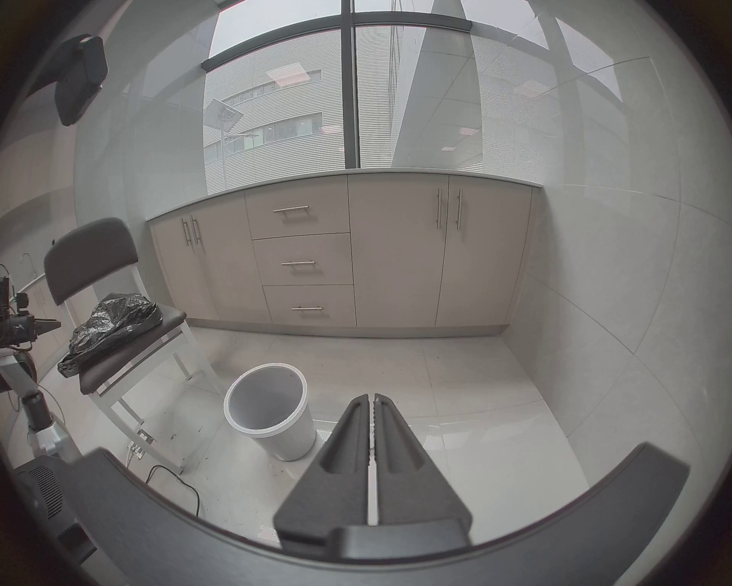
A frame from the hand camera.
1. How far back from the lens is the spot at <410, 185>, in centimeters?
66.0 centimeters.
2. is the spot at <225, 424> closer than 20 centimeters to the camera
No.
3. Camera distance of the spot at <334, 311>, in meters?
0.918 meters.
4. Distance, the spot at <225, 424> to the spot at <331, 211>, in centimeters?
91.1 centimeters.
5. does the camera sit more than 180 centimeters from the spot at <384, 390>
No.
